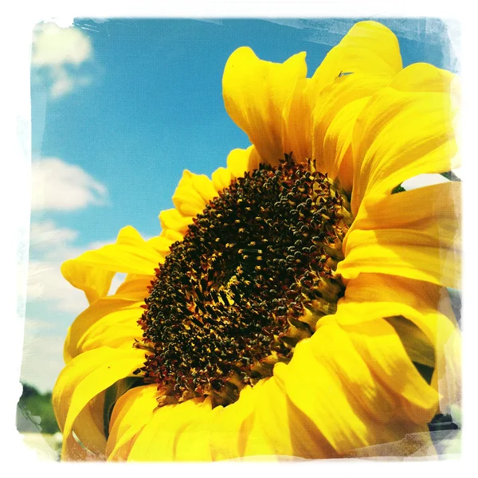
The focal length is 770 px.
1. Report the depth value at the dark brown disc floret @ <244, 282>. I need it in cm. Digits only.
32.9
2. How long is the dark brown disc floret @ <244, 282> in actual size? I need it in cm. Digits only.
11.9
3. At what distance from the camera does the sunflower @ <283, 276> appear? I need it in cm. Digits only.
31.9
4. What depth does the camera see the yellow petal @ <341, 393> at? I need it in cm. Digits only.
29.0
